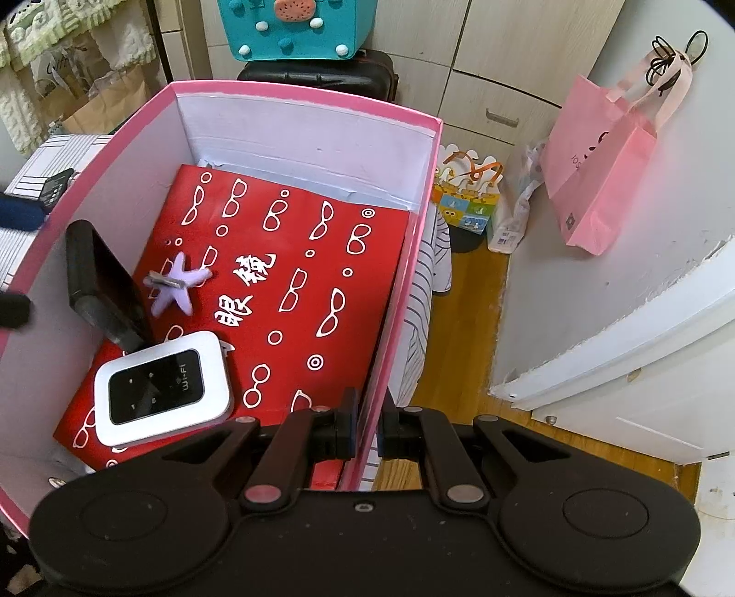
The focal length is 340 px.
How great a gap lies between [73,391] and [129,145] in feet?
0.58

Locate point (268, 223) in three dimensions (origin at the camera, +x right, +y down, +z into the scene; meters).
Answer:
(-0.072, -0.073, 0.250)

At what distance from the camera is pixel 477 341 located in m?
1.04

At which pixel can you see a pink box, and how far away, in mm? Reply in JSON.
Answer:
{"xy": [294, 99], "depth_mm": 205}

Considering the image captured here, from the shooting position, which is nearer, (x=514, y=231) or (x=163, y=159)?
(x=163, y=159)

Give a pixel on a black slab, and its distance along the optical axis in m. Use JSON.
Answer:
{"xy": [99, 285], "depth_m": 0.149}

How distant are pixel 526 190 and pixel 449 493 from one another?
3.287 feet

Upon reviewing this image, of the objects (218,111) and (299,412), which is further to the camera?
(218,111)

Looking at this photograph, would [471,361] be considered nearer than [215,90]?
No

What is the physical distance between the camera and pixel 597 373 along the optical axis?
0.59 m

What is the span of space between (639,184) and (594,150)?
0.412 feet

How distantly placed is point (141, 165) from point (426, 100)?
2.956 feet

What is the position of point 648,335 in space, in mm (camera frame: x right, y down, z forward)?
(483, 29, 427)

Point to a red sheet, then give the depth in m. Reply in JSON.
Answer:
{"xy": [294, 257], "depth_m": 0.241}

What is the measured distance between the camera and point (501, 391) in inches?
35.99

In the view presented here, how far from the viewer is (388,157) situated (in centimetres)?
22.1

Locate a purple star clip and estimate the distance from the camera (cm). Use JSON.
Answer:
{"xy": [177, 287], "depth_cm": 22.0}

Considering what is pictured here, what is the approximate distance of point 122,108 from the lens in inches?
31.50

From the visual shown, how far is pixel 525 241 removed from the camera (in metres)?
1.00

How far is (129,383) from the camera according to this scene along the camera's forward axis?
0.18 metres

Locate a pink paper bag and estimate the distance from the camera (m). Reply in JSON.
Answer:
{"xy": [602, 170], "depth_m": 0.430}

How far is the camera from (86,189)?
0.15 meters
